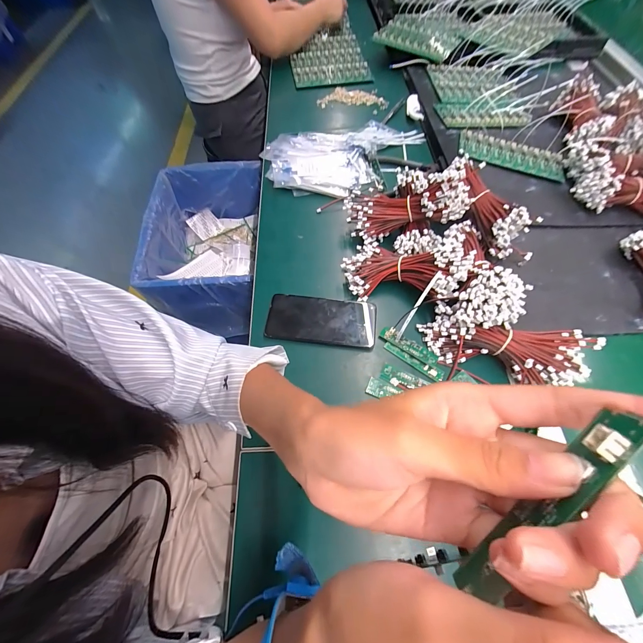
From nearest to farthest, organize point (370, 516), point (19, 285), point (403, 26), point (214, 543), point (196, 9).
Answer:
1. point (370, 516)
2. point (19, 285)
3. point (214, 543)
4. point (196, 9)
5. point (403, 26)

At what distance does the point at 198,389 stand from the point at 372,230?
0.339 metres

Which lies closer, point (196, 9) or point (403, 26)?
point (196, 9)

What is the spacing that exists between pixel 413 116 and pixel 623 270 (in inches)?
19.04

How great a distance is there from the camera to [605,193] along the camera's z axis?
1.515 feet

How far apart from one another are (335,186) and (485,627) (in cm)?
54.7

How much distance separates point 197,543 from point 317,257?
18.12 inches

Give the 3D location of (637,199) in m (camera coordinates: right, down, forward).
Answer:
(0.525, -0.202, 0.469)

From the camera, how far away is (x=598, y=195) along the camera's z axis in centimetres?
46.6

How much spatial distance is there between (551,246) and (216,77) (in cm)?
89.7

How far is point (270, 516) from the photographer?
0.994 ft

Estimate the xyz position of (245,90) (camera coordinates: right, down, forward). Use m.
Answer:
(-0.218, -0.665, 0.810)

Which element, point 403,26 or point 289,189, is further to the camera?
point 403,26

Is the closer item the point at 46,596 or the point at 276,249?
the point at 46,596

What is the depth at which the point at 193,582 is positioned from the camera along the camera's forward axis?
0.383 meters

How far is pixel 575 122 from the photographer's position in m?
0.550

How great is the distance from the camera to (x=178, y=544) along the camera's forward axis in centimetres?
39.7

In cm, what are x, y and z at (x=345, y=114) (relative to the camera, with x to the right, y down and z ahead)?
(5.4, -46.4, 63.3)

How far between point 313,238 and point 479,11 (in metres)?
0.856

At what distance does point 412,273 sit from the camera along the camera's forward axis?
0.398 m

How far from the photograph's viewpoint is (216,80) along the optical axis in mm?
762

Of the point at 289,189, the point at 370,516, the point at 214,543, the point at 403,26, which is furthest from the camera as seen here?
the point at 403,26

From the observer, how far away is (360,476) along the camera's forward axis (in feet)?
0.387
